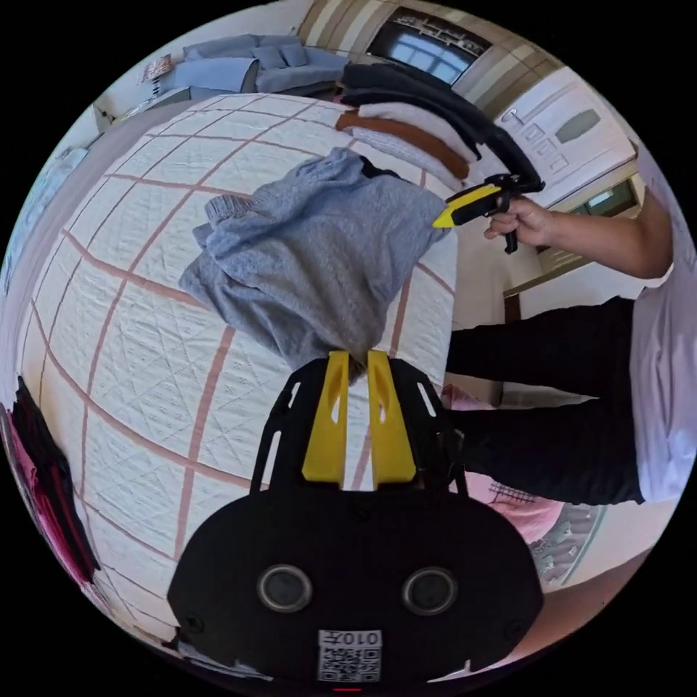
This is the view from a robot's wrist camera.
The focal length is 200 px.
Q: Work out how far the surface at [203, 248] is from the camera's viewpoint. A rough figure will do. Tell me briefly.
A: The depth is 184mm.
Q: Which is at less depth: the surface at [276, 214] or the surface at [323, 458]? Tell me briefly.
A: Pretty sure it's the surface at [323, 458].
Q: At what distance from the camera does the surface at [527, 361] appear? A rough figure will do. Tell me briefly.
A: Estimated at 314mm.
